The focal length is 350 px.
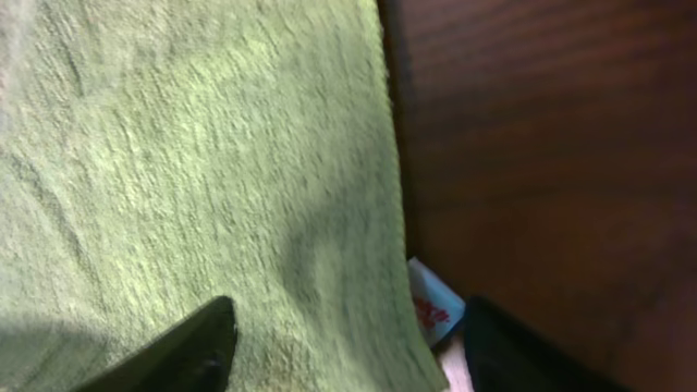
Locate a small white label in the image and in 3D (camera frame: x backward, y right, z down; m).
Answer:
[432,305], at (-0.095, 0.024, 0.030)

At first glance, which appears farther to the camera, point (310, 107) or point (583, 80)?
point (310, 107)

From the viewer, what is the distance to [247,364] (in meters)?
0.117

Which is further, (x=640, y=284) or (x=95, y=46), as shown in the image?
(x=95, y=46)

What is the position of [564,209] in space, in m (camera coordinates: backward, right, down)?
(-0.085, 0.053, 0.004)

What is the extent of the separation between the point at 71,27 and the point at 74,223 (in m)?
0.077

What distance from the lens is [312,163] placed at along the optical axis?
107mm

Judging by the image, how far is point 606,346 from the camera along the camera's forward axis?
0.278 ft

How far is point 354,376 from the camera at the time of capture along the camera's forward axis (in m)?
0.106

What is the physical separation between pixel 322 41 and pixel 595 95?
7.2 centimetres

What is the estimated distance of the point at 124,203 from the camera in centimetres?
13.0

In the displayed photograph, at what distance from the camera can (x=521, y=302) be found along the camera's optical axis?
0.297ft

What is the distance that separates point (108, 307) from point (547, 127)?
0.537 feet

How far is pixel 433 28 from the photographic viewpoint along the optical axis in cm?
9.2

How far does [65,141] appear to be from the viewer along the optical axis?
5.54 inches

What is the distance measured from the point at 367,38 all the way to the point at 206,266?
8.9 centimetres

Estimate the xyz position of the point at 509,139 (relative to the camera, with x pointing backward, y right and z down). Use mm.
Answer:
(-88, 41, -14)

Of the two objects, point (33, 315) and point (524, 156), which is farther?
point (33, 315)
